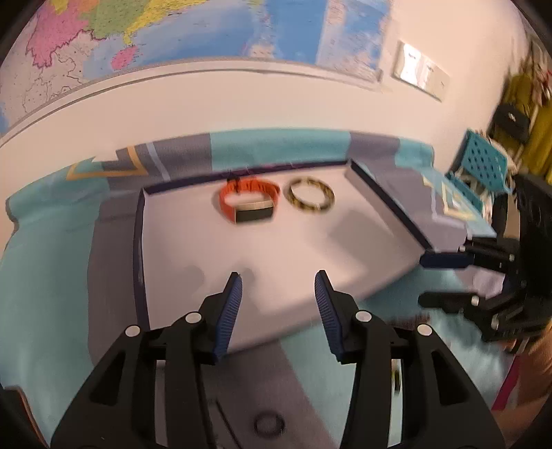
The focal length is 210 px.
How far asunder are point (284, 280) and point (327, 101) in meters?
0.299

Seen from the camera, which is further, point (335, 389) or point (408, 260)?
point (408, 260)

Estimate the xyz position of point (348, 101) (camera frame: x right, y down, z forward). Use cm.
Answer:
(13.0, -22.1, 32.7)

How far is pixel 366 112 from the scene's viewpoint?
1.168ft

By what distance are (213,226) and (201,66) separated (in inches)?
8.25

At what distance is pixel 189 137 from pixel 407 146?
1.617 feet

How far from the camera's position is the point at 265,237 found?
21.8 centimetres

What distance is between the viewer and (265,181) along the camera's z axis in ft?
0.830

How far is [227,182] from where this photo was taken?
0.247 m

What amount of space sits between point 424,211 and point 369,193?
119mm

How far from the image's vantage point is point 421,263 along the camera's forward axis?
0.170 m

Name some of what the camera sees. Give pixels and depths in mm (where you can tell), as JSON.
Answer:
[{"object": "orange watch band", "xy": [247, 200]}, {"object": "white tray", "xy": [276, 249], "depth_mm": 209}, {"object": "blue perforated basket", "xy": [483, 162]}]

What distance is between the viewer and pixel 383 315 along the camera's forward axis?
174 mm

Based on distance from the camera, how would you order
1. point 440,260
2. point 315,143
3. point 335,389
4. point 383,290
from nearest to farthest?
point 335,389 < point 440,260 < point 383,290 < point 315,143

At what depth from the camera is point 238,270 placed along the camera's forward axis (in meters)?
0.187

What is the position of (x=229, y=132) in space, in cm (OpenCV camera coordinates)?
(-7.1, -13.5, 28.9)

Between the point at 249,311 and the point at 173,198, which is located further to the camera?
the point at 173,198

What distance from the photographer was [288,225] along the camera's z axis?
0.766 ft
